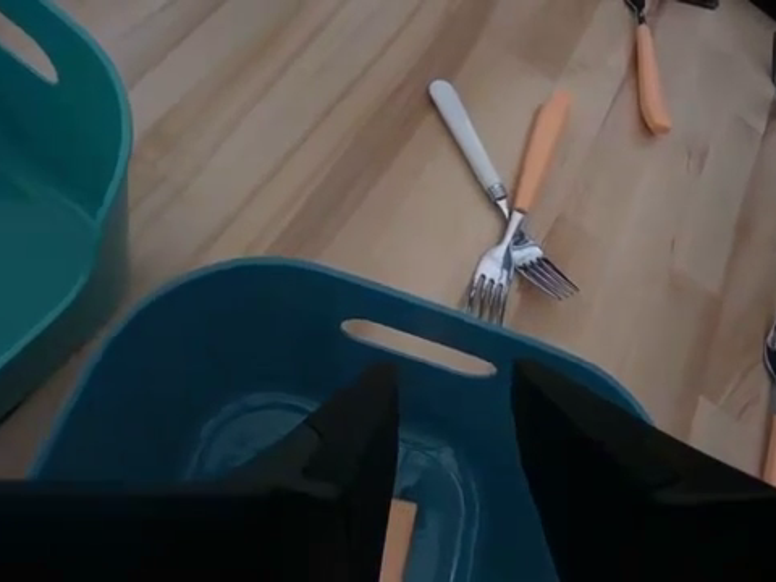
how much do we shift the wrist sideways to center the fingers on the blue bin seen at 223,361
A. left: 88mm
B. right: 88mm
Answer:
A
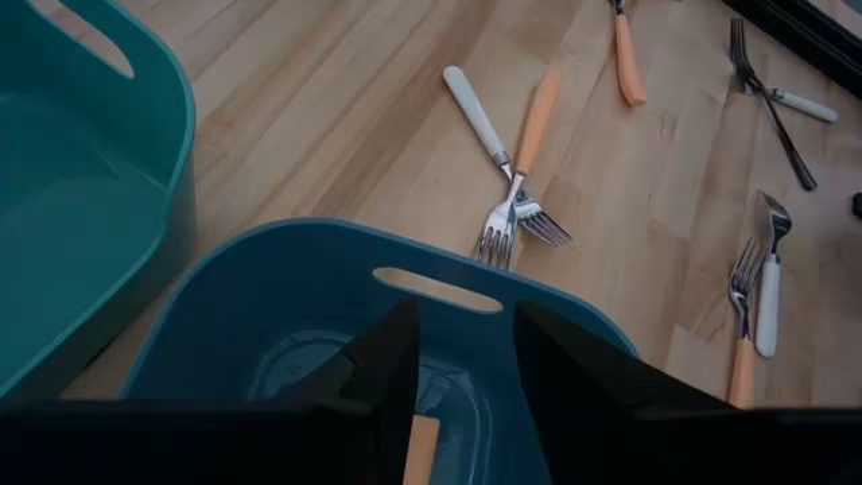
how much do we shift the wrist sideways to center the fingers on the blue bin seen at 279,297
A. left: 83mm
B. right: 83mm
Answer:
A
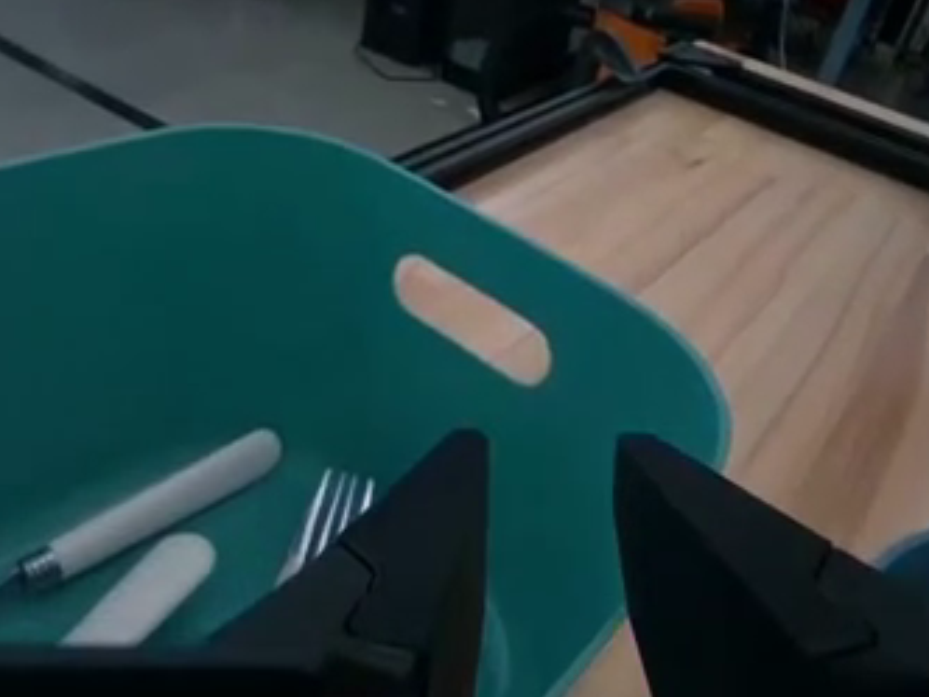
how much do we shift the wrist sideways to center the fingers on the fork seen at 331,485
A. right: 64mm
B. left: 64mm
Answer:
B
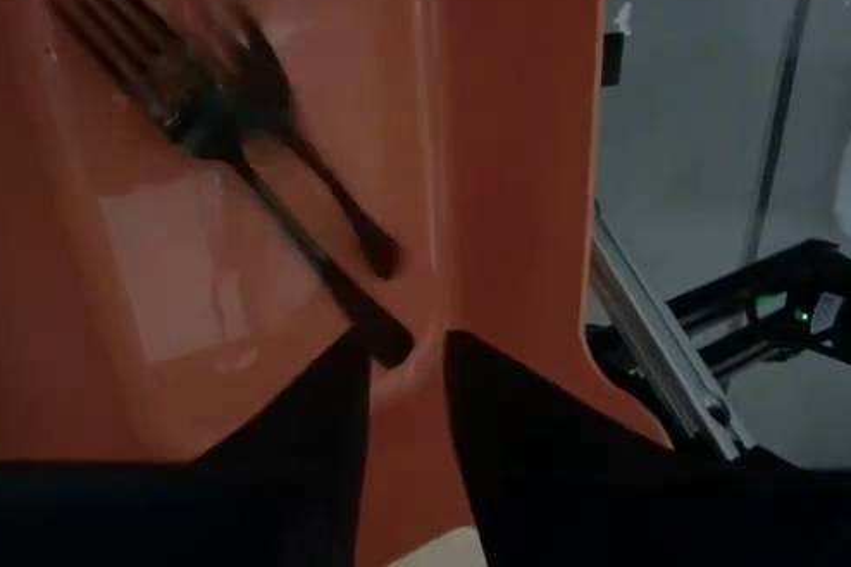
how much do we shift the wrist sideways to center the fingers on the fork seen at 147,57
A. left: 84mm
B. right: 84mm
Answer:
A
